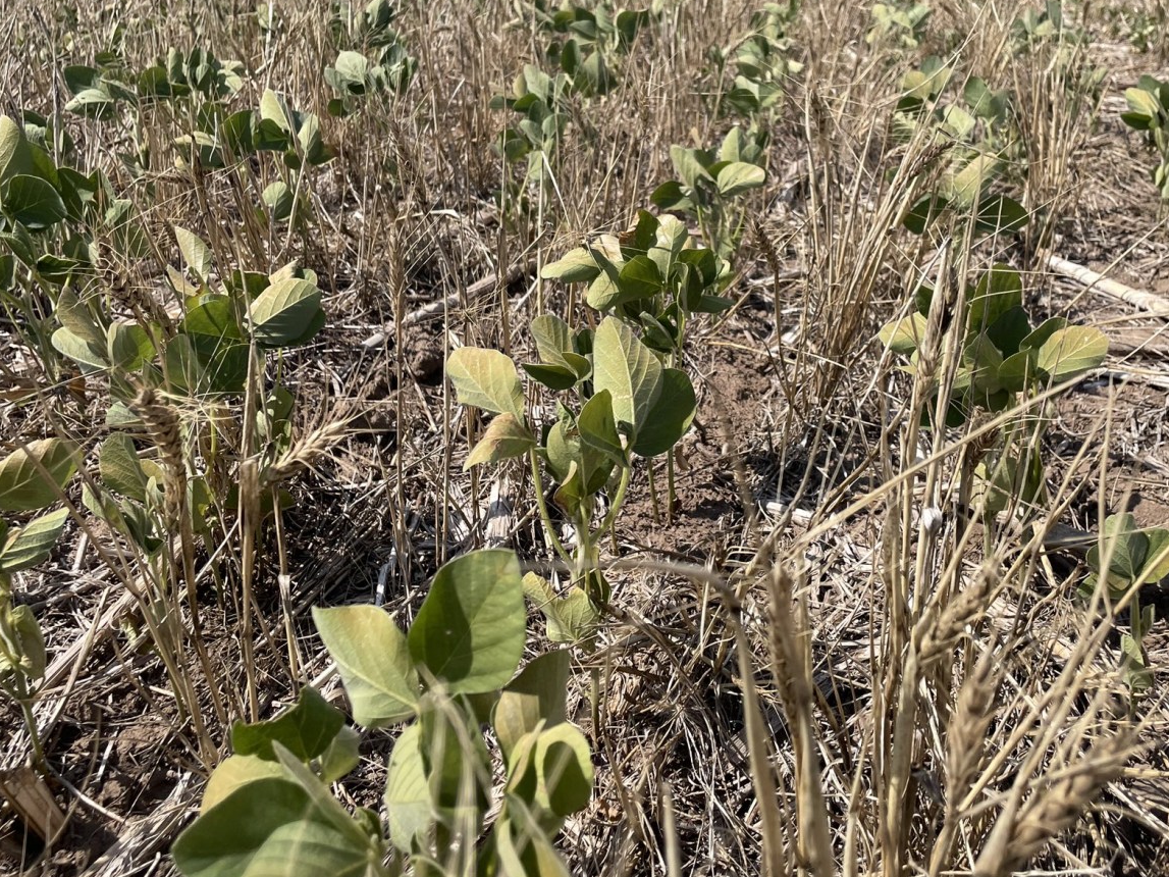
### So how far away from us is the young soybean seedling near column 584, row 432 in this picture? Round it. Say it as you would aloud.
sixty-nine centimetres

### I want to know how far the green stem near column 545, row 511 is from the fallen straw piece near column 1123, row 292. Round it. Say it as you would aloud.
seventy-seven centimetres

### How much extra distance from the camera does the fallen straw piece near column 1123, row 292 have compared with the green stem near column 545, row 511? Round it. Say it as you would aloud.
fifty-one centimetres

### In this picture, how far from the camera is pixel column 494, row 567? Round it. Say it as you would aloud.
fifty-two centimetres

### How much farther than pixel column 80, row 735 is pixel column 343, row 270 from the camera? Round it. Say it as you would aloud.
fifty-nine centimetres

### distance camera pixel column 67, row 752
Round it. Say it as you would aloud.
seventy-five centimetres

